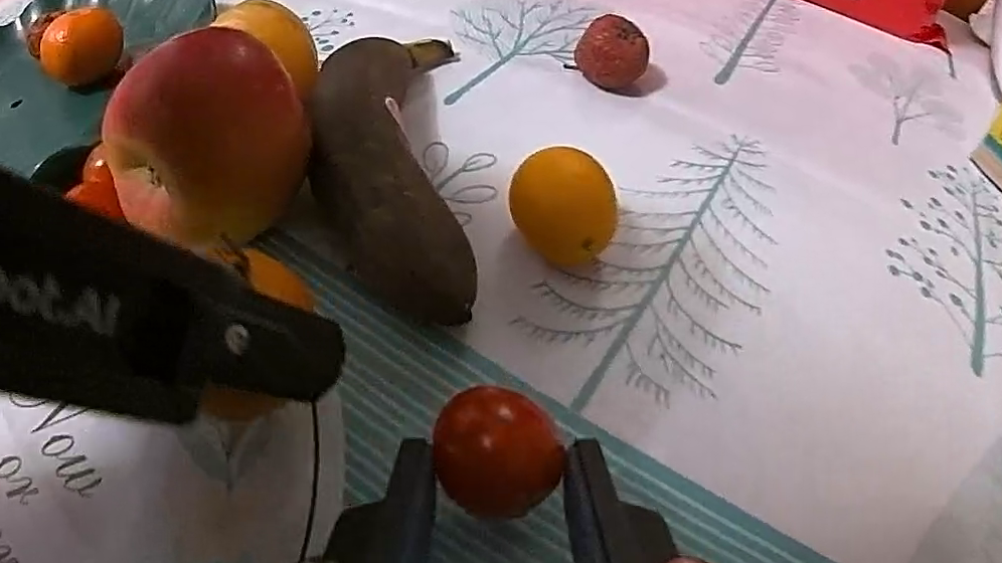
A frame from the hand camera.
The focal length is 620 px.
To grasp the small red tomato, what opening width is needed? Answer: about 28 millimeters
